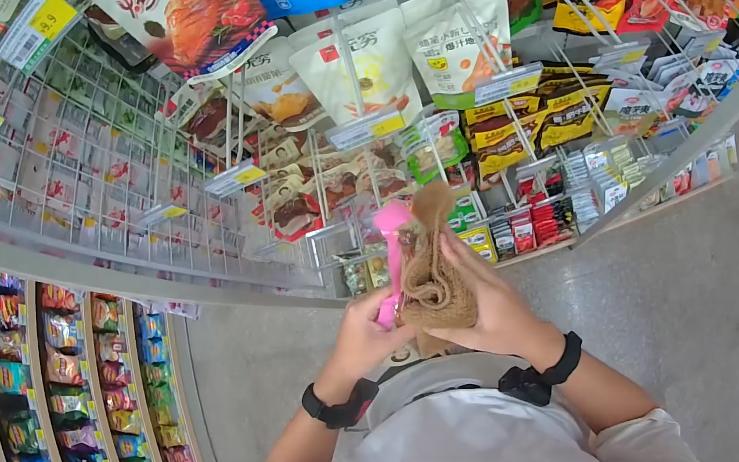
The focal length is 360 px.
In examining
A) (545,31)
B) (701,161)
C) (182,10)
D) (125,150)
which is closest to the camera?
(182,10)

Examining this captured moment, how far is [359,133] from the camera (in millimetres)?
383

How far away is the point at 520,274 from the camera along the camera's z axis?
1.416 metres

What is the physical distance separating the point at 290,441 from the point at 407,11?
0.600 m

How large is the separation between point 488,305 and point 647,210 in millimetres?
1340

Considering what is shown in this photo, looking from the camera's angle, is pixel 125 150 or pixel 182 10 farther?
pixel 125 150

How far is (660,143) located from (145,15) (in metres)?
1.705

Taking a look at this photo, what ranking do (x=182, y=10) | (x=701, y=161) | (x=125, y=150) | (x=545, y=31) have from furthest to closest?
(x=701, y=161)
(x=545, y=31)
(x=125, y=150)
(x=182, y=10)

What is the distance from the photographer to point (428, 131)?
732mm

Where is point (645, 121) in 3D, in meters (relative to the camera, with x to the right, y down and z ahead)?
(0.727, -0.281, 0.708)

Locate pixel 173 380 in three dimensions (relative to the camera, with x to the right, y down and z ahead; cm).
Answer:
(-103.5, 79.1, 155.2)

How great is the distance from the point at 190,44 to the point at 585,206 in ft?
4.220

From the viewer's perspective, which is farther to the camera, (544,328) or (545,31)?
(545,31)

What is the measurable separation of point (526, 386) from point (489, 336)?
87 millimetres

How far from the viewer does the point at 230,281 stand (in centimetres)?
72.0

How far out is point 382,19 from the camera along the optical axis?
1.504 feet

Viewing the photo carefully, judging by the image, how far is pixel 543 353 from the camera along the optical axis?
33.5 cm

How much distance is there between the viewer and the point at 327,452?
1.273 feet

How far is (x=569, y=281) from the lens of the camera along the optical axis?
4.479ft

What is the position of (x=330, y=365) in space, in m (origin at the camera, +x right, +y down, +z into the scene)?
(-0.047, 0.158, 0.400)

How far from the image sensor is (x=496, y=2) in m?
0.421

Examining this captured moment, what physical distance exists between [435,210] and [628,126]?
28.92 inches

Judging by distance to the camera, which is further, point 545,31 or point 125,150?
point 545,31
